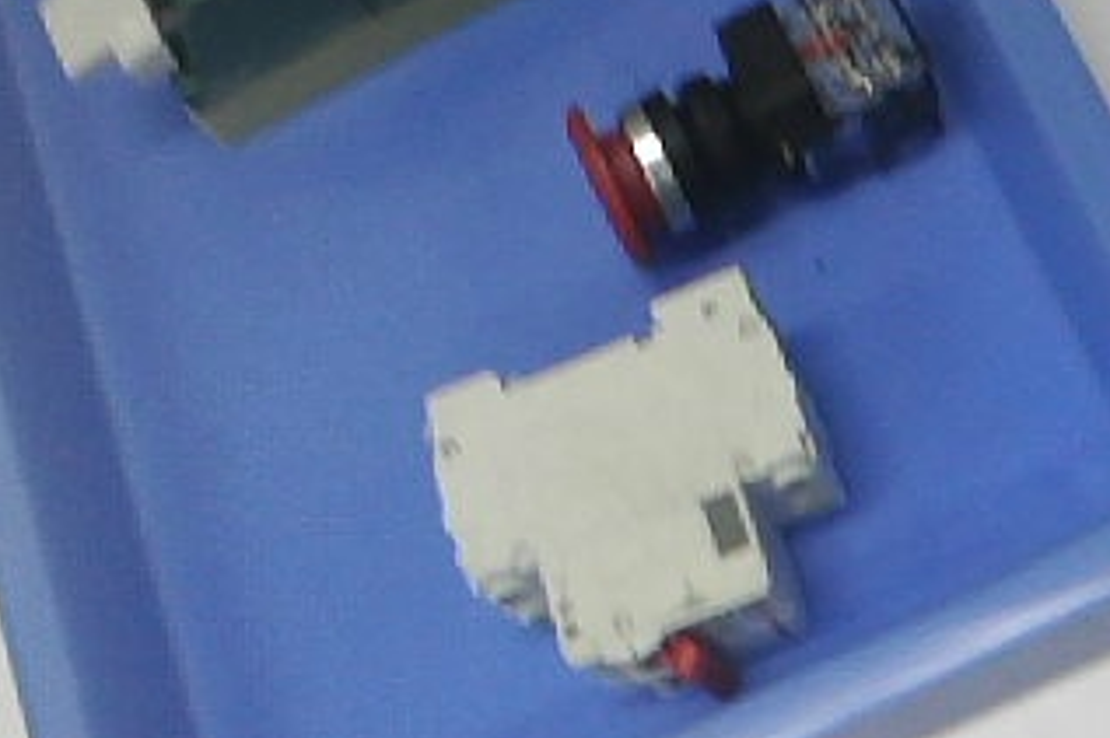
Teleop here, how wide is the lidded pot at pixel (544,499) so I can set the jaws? not in the image
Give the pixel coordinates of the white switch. (621,484)
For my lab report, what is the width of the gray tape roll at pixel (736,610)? not found
